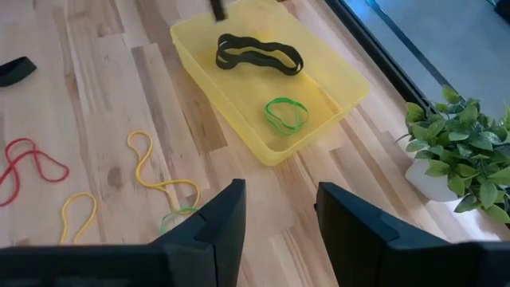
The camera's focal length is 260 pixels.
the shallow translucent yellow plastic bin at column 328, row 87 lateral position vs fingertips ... right: 0.102 m
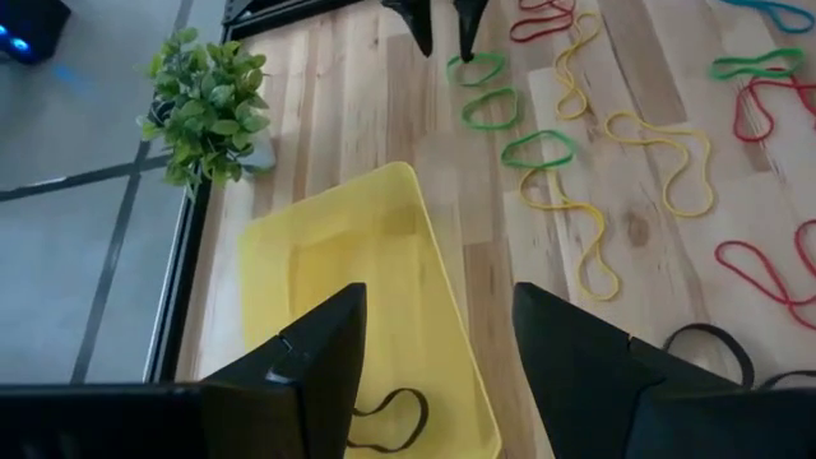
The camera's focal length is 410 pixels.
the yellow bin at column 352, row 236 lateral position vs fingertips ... left: 0.074 m
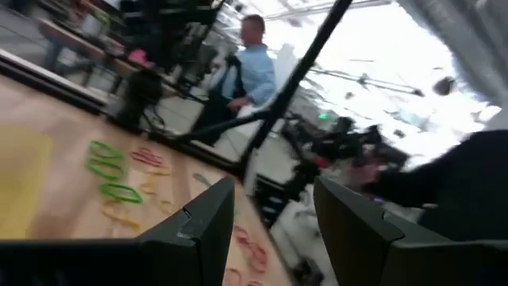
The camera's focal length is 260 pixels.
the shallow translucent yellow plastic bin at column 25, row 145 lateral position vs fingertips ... left: 0.307 m
